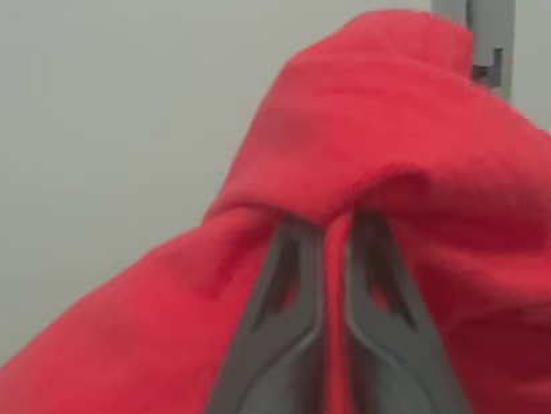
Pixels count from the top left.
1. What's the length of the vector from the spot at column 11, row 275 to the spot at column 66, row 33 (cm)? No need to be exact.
21 centimeters
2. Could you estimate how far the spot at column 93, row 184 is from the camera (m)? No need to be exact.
0.54 meters
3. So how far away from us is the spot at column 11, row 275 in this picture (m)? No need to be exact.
0.56 meters
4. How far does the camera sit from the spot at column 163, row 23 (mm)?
492 millimeters
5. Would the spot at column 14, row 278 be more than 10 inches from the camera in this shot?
Yes
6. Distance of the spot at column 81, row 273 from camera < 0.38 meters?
No
